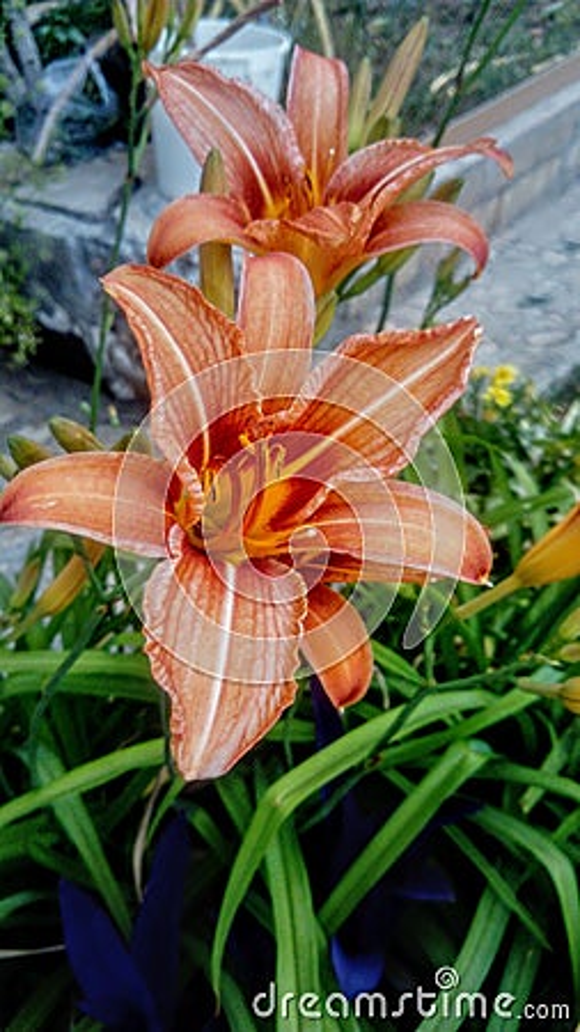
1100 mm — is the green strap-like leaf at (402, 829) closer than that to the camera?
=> Yes
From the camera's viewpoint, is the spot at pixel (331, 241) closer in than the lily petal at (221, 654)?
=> No
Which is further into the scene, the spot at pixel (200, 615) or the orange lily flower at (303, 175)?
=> The orange lily flower at (303, 175)
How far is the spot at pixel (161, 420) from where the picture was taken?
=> 459 mm
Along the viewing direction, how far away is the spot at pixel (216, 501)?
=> 485 mm
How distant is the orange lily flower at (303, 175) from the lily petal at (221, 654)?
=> 203 mm
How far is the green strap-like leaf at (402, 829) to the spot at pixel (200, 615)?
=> 199 mm
